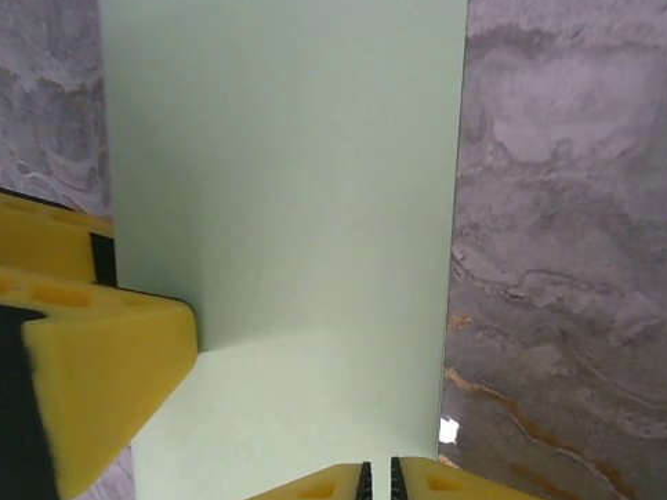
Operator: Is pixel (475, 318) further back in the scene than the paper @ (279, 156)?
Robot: no
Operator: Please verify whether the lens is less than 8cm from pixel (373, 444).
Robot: no
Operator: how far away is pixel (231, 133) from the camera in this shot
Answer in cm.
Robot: approximately 12.0cm
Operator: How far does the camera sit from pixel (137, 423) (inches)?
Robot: approximately 4.3in
